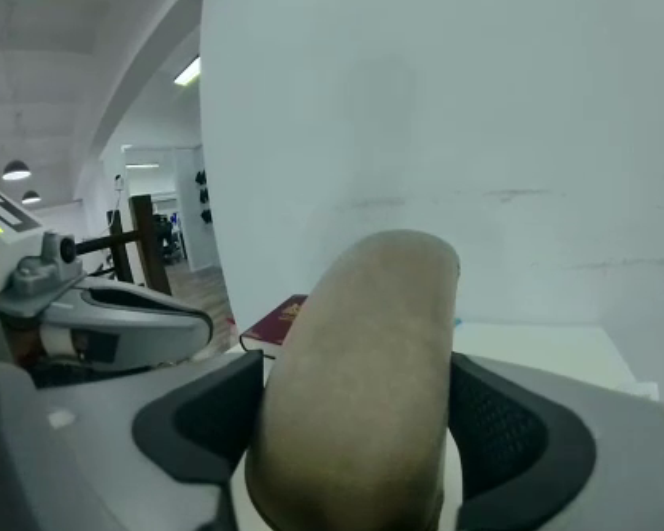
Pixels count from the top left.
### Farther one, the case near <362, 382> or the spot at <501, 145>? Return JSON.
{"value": "spot at <501, 145>"}

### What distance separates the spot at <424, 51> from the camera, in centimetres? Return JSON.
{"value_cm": 35.4}

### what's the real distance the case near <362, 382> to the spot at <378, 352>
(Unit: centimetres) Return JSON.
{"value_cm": 1.0}

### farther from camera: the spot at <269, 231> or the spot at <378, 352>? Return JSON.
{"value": "spot at <269, 231>"}

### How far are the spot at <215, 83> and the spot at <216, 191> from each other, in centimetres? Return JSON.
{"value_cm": 39.0}

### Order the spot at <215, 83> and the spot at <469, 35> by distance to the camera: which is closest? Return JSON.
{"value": "spot at <469, 35>"}

